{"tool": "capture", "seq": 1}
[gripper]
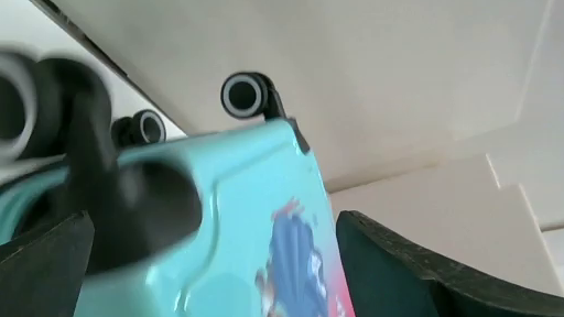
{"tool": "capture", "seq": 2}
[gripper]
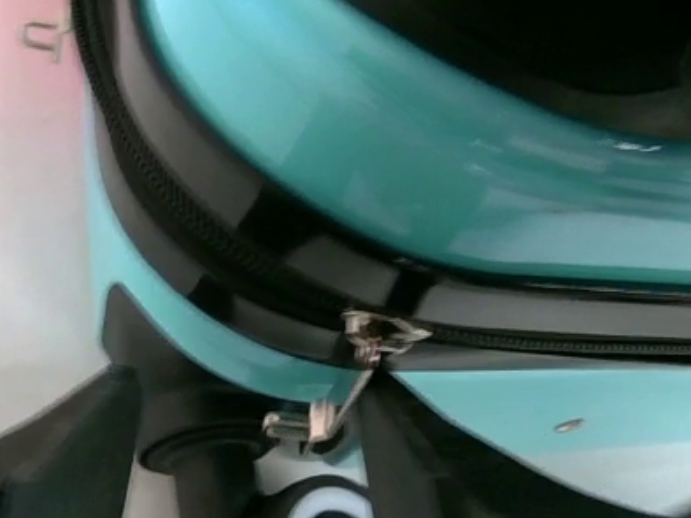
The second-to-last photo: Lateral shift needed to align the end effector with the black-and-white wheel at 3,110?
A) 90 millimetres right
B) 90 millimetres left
B) 90 millimetres left

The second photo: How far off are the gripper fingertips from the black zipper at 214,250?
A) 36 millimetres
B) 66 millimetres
A) 36 millimetres

